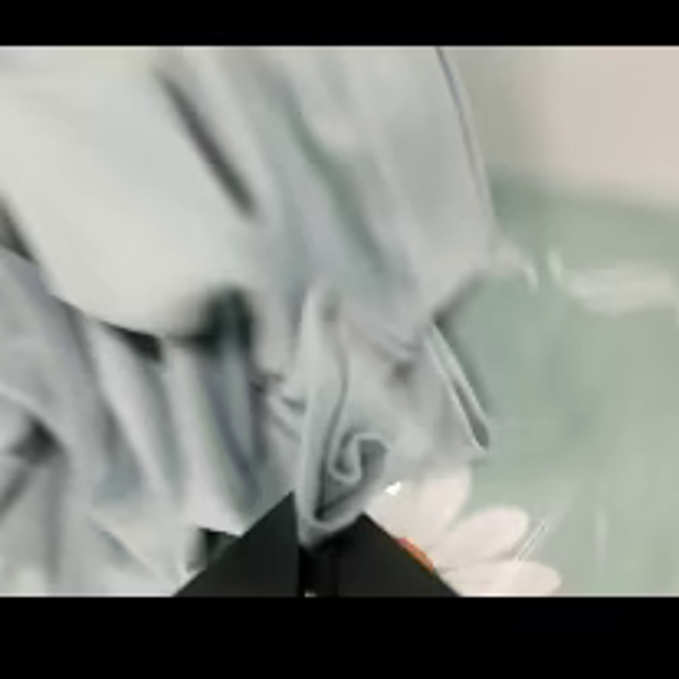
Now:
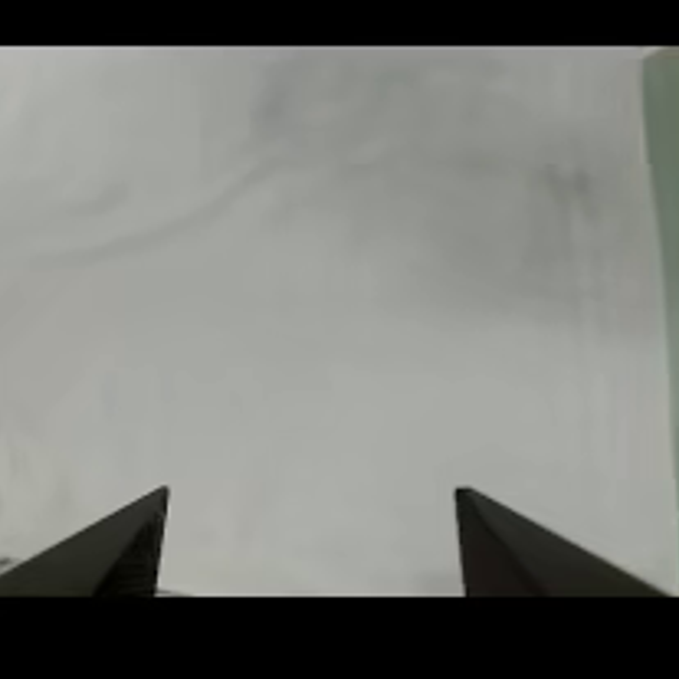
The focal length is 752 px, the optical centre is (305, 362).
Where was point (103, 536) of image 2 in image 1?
on the gripper
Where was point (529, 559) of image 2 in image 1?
on the gripper
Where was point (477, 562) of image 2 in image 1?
on the gripper
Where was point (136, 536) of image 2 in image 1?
on the gripper
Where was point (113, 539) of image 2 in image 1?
on the gripper
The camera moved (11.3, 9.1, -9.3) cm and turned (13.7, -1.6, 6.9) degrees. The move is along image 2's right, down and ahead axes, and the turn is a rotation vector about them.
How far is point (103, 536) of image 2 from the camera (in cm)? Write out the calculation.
Match in image 1: it moves with the camera, so can't triangulate
Depth by eye ≈ 15.9 cm
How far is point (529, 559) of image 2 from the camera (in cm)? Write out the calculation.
Match in image 1: it moves with the camera, so can't triangulate
Depth by eye ≈ 15.0 cm
